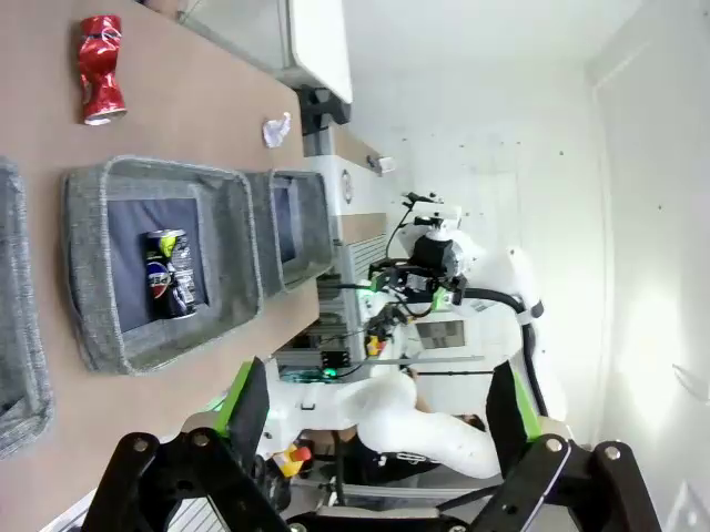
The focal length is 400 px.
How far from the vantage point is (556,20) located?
2128mm

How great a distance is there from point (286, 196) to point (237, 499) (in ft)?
2.773

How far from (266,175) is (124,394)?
0.398 meters

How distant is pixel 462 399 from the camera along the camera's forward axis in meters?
3.359

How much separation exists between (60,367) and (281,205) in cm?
59.8

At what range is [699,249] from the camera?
1738 millimetres

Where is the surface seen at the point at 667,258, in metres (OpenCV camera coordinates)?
(2.016, -0.083, 2.097)

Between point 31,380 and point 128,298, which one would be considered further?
point 128,298

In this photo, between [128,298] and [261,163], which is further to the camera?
[261,163]

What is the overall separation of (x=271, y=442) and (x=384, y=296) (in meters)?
1.337

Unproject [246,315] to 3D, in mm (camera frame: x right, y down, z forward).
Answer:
(-168, 66, 585)

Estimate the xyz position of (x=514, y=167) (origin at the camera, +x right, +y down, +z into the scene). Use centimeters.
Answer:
(127.0, -84.9, 306.9)

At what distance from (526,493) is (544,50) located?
3.361 metres

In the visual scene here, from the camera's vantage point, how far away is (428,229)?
653mm

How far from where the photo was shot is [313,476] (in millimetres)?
1162

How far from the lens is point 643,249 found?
238.6 cm

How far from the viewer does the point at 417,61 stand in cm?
297.4

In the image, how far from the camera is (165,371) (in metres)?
0.491

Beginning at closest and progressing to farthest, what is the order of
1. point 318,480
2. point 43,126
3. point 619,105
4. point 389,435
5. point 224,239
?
point 43,126
point 224,239
point 389,435
point 318,480
point 619,105

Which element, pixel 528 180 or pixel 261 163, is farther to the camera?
pixel 528 180

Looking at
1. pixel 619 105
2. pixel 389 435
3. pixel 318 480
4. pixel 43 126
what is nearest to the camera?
pixel 43 126

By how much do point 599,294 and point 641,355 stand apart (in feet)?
2.368

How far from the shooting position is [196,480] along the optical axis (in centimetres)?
8.5
